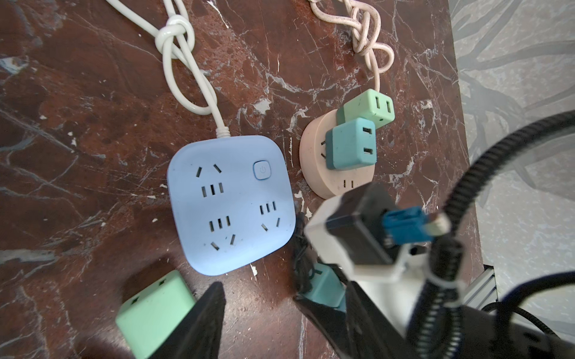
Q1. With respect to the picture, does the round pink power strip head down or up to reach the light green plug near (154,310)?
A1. down

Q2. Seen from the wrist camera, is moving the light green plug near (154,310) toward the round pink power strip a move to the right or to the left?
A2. right

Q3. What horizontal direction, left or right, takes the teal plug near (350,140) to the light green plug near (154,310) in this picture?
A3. left

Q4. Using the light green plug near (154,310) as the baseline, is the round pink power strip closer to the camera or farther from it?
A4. farther

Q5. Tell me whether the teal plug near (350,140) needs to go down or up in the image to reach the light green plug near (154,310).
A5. down

